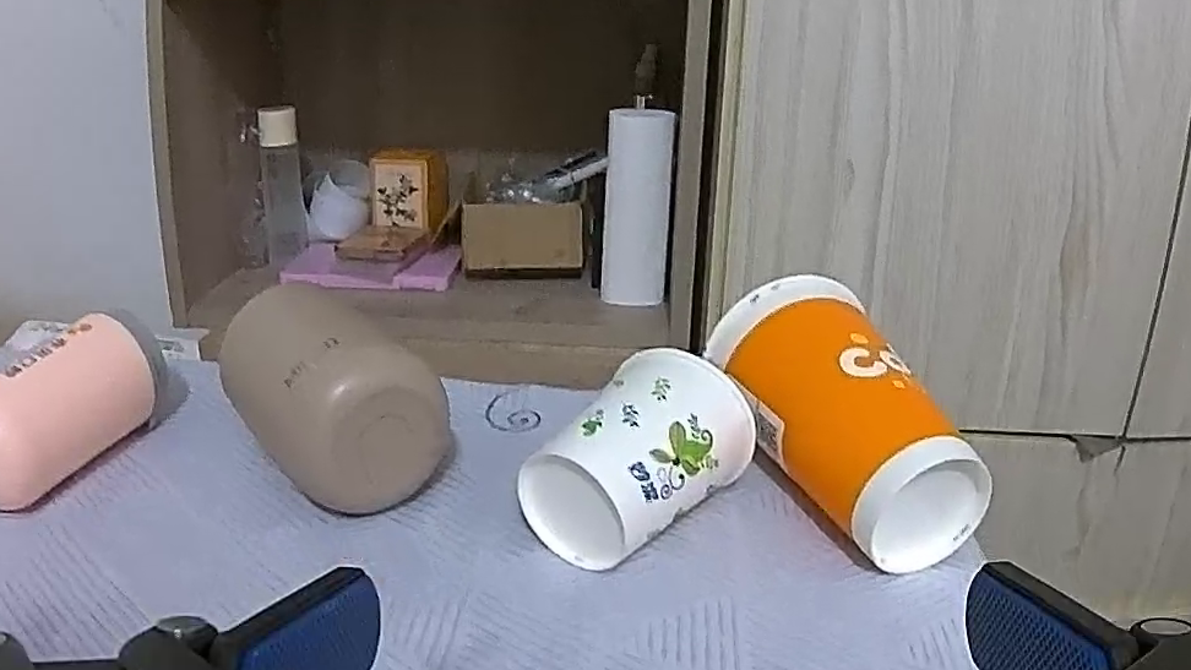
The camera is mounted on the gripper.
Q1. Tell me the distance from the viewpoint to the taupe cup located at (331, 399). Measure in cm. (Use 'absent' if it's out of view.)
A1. About 33.6 centimeters

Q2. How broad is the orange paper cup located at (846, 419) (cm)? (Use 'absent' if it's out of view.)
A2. About 7.0 centimeters

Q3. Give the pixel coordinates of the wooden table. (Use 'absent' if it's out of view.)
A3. absent

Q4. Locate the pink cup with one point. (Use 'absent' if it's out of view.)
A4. (54, 421)

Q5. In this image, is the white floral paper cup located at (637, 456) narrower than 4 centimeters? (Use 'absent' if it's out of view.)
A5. Nope

